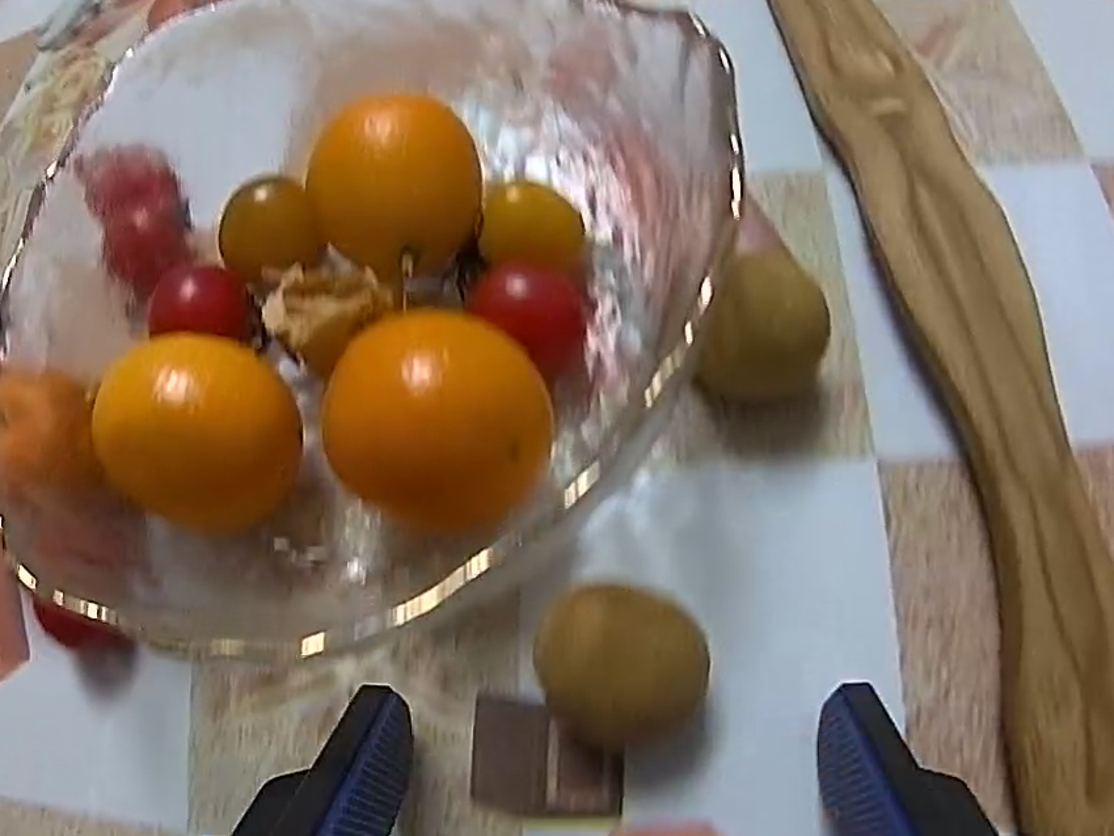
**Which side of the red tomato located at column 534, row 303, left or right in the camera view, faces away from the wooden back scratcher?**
left

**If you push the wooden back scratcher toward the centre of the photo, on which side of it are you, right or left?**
right

